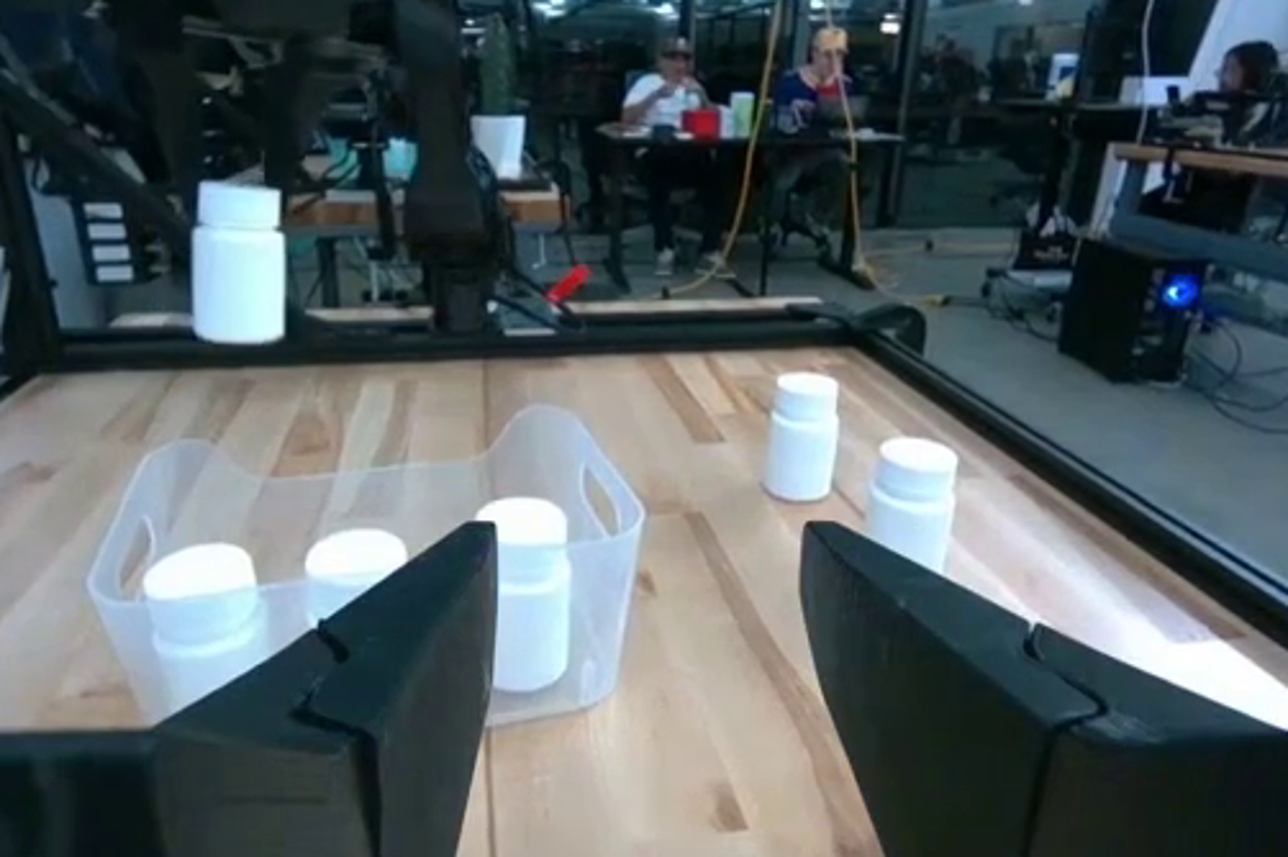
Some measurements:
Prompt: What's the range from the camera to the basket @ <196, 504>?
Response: 0.405 m

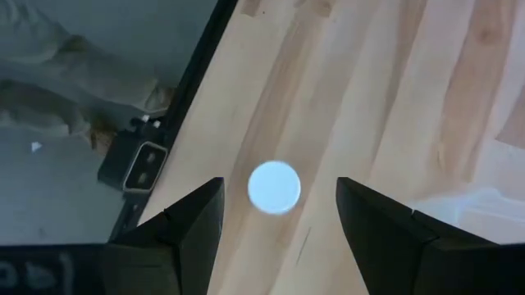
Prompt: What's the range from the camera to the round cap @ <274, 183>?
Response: 0.183 m

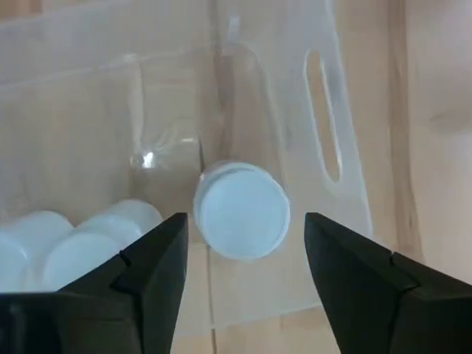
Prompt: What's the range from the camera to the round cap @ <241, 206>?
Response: 0.124 m

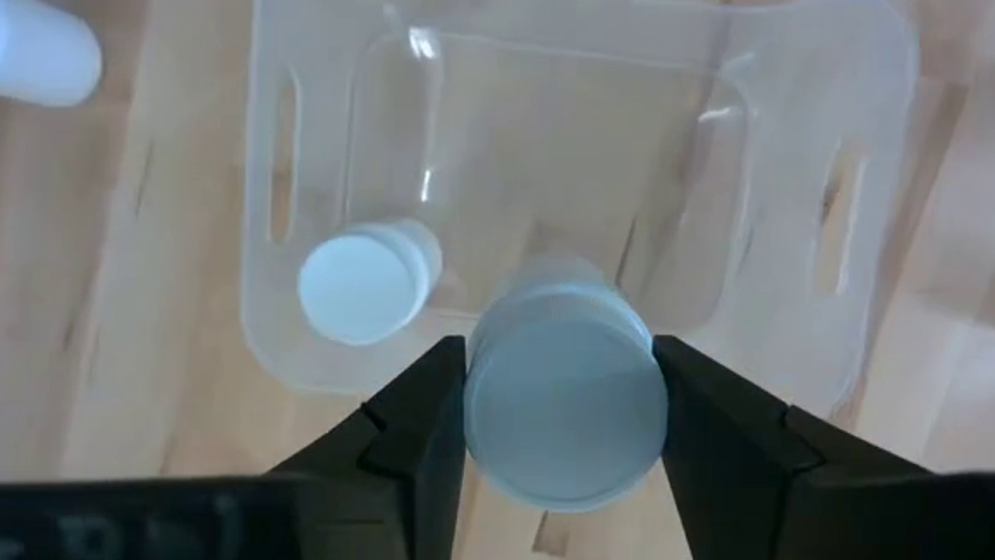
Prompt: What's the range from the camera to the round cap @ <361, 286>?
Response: 0.174 m

